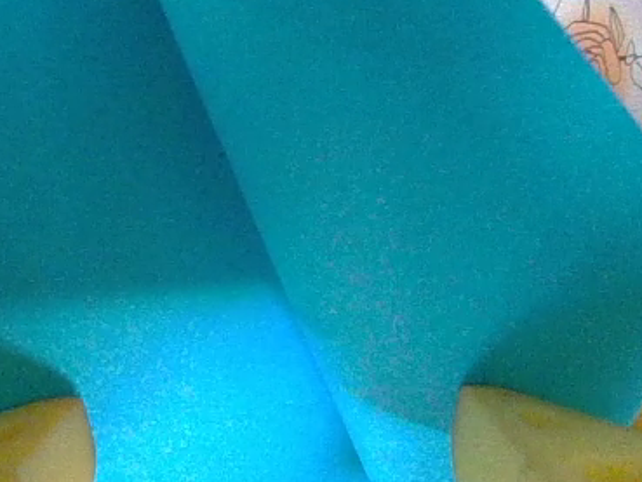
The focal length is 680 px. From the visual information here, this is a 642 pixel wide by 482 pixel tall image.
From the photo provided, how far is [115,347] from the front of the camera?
89 millimetres

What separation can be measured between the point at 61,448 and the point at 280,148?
4.7cm

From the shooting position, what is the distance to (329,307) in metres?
0.10

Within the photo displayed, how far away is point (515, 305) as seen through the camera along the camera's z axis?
97 millimetres

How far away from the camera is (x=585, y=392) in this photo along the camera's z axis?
0.10 meters

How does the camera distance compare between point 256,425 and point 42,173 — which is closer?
point 42,173

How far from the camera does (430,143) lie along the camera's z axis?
9.0 cm

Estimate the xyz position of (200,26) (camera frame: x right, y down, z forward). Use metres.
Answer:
(-0.015, -0.027, 0.081)

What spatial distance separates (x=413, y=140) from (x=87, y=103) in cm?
4.2

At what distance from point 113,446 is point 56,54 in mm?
54

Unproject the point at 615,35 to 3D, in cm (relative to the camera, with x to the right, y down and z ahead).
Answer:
(5.9, -4.1, 13.7)

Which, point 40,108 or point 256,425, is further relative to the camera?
point 256,425

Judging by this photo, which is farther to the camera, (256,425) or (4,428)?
(256,425)

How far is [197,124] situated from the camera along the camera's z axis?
8.5cm

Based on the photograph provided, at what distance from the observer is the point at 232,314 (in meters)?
0.10

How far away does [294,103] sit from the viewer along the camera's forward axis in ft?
0.28

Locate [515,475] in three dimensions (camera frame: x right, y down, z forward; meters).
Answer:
(0.020, 0.025, 0.076)

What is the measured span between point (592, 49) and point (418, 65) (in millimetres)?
64

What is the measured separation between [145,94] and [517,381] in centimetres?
6.5

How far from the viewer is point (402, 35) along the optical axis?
3.36 inches
